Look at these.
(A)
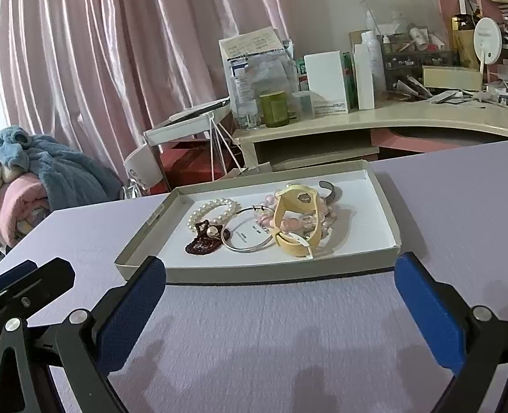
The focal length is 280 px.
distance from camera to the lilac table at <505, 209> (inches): 8.5
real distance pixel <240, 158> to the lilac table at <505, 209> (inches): 25.8
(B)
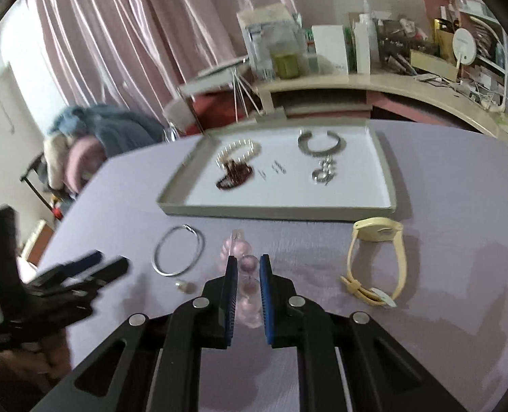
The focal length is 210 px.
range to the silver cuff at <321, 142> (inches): 12.1
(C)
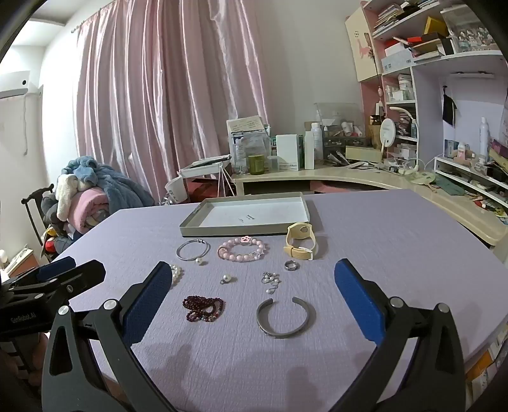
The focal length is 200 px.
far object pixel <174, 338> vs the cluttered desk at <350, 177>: cluttered desk at <350, 177>
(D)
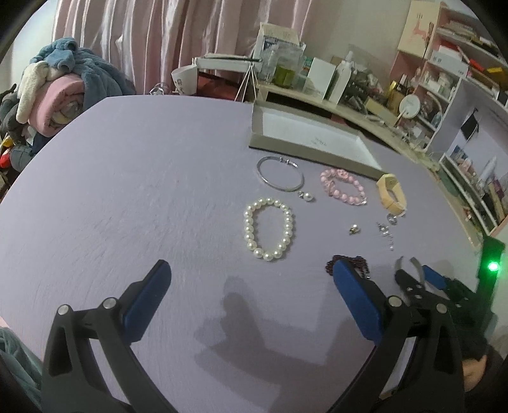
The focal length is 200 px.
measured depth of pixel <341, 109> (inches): 30.1
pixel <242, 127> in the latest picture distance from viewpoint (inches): 13.9
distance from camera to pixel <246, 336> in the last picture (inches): 5.2
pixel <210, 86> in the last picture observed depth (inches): 27.0
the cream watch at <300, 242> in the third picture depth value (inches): 14.8
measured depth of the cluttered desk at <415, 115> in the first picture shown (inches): 23.6
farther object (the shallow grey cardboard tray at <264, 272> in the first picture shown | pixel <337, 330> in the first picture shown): shallow grey cardboard tray at <264, 272> in the first picture shown
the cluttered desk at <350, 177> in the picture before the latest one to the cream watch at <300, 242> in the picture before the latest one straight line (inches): 22.7
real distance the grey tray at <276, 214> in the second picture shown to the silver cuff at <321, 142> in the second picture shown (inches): 6.3
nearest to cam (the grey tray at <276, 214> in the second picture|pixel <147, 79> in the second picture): grey tray at <276, 214> in the second picture
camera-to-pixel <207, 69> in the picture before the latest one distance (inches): 41.2
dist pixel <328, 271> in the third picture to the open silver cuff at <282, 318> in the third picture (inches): 4.4
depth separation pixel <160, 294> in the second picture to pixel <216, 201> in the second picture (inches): 2.9
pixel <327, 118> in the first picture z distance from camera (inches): 29.2
